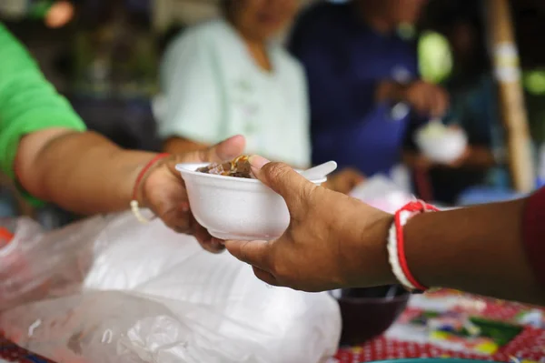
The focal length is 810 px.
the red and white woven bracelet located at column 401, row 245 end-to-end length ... 6cm.
